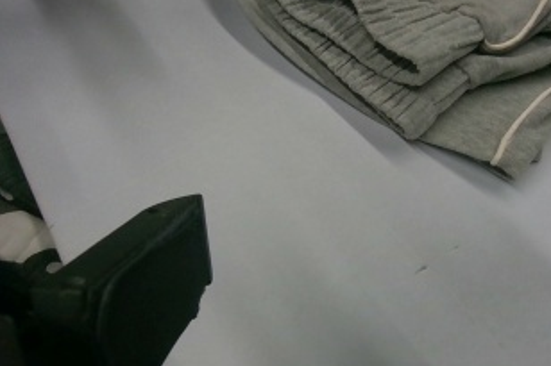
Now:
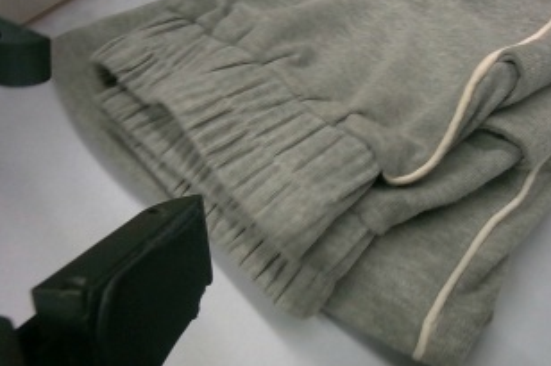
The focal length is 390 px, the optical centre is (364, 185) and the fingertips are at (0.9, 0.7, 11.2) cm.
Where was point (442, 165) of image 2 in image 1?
[522, 44]
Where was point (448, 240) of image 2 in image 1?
[517, 99]
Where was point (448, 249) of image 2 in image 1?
[517, 103]
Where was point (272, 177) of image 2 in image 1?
[408, 33]
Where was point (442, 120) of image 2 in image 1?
[525, 14]
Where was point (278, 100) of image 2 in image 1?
out of view
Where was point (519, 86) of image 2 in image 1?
out of view
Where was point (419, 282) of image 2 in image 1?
[497, 119]
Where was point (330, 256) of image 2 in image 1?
[440, 91]
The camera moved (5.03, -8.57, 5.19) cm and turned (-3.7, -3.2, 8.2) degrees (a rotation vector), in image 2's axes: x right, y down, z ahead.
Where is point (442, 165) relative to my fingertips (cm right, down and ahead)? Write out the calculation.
In image 1: (522, 44)
Lens distortion: small
Corrected for the turn = (522, 44) rotated by (3.7, 3.2, -8.2) degrees = (528, -13)
Parallax in y = -13 - 165 = -178 px
Pixels from centre = -13 - 185 = -198 px
Depth = (focal length × move down - pixels from centre × move ahead) / parallax = (390 × (-8.57) - (-198) × 5.19) / (-178) = (-3342.3 - (-1027.62)) / (-178) = -2314.68 / (-178) = 13.0 cm
Right of the camera = (x - centre x) × depth / focal length = (442 - 364) × 13.0 / 390 = 2.6 cm
Down from the camera = (y - centre y) × depth / focal length = (165 - 185) × 13.0 / 390 = -0.7 cm
Offset = (right, down, depth) - fingertips = (2.6, -0.7, 13.0) - (0.9, 0.7, 11.2) = (1.7, -1.4, 1.8) cm
Is that point where the fingertips would close? no
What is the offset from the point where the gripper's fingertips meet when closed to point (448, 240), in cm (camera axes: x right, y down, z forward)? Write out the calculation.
In image 1: (517, 99)
Lens distortion: small
Corrected for the turn = (517, 99) rotated by (3.7, 3.2, -8.2) degrees = (529, 46)
Parallax in y = 46 - 240 = -194 px
Pixels from centre = 46 - 185 = -139 px
Depth = (focal length × move down - pixels from centre × move ahead) / parallax = (390 × (-8.57) - (-139) × 5.19) / (-194) = (-3342.3 - (-721.41)) / (-194) = -2620.89 / (-194) = 13.5 cm
Right of the camera = (x - centre x) × depth / focal length = (448 - 364) × 13.5 / 390 = 2.9 cm
Down from the camera = (y - centre y) × depth / focal length = (240 - 185) × 13.5 / 390 = 1.9 cm
Offset = (right, down, depth) - fingertips = (2.9, 1.9, 13.5) - (0.9, 0.7, 11.2) = (2.0, 1.2, 2.3) cm
Is that point where the fingertips would close? no
